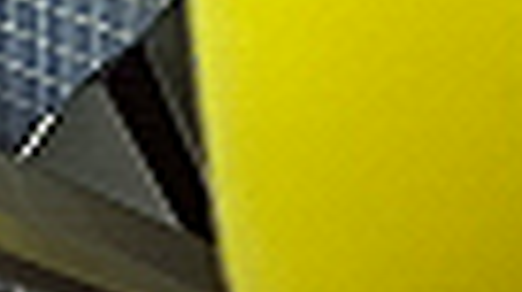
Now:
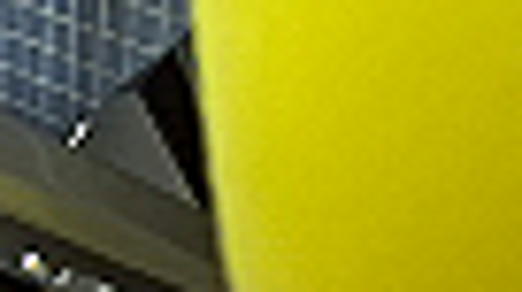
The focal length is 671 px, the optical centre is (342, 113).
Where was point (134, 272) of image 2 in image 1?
[92, 288]
